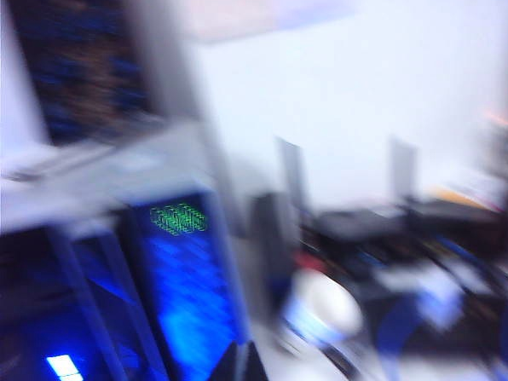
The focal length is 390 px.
Input: How far the fingers are from the green display at pixel (181,218)?
Output: 27.0 centimetres
